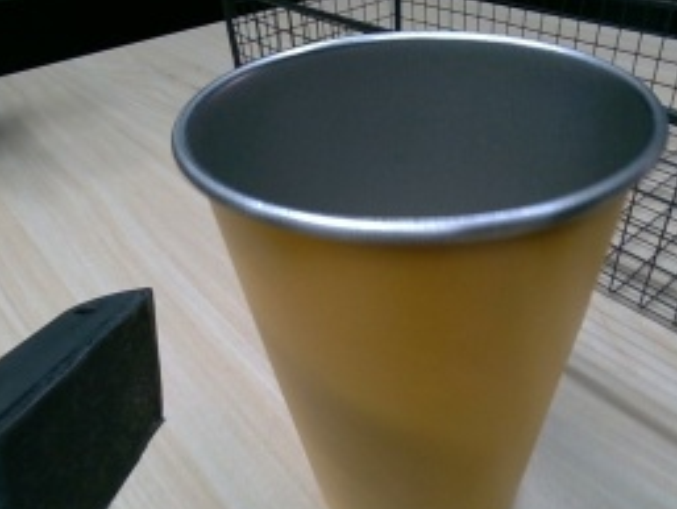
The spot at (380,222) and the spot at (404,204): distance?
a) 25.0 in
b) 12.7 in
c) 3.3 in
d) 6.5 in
c
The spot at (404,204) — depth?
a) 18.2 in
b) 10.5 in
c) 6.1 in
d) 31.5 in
c
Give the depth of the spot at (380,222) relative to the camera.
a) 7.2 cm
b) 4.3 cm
a
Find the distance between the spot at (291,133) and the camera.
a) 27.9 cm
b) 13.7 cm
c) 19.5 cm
b
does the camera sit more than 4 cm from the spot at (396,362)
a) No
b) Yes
b
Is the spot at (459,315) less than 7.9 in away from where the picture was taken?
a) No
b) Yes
b
